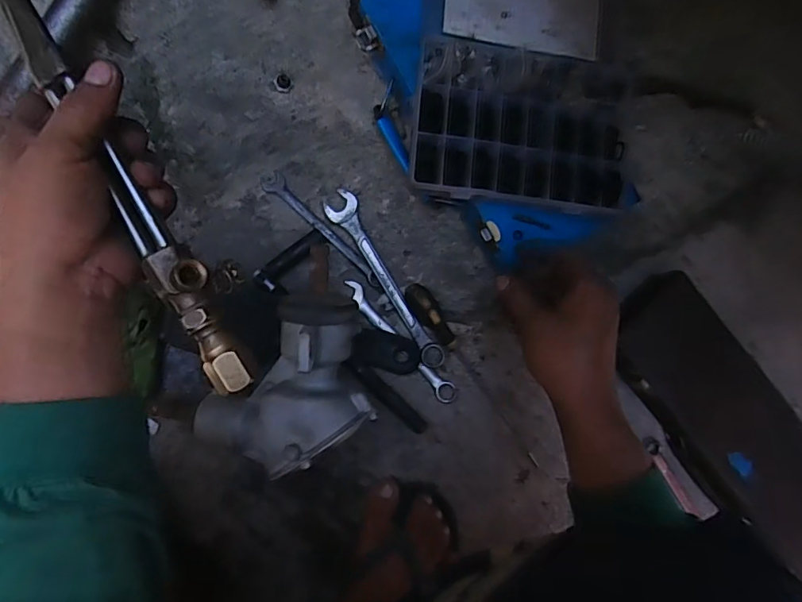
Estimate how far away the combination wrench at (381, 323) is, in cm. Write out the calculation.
Opposite edges: (344, 282), (453, 400)
Physical span across the view ~ 16.7 cm
Apparent span = sqrt((453 - 344)**2 + (400 - 282)**2) = 161 px
Focal length ~ 500 px
Distance from the camera = focal length * physical span / apparent span = 500 * 16.7 / 161 = 51.9 cm
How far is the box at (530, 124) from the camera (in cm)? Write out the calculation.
Opposite edges: (410, 145), (625, 145)
Physical span across the view ~ 19.1 cm
Apparent span = 625 - 410 = 215 px
Distance from the camera = focal length * physical span / apparent span = 500 * 19.1 / 215 = 44.4 cm
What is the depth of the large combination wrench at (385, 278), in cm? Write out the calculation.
Opposite edges: (337, 191), (438, 368)
Physical span across the view ~ 20.8 cm
Apparent span = sqrt((438 - 337)**2 + (368 - 191)**2) = 204 px
Distance from the camera = focal length * physical span / apparent span = 500 * 20.8 / 204 = 51.0 cm
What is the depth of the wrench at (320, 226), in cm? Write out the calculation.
Opposite edges: (266, 177), (380, 290)
Physical span across the view ~ 16.5 cm
Apparent span = sqrt((380 - 266)**2 + (290 - 177)**2) = 161 px
Distance from the camera = focal length * physical span / apparent span = 500 * 16.5 / 161 = 51.2 cm
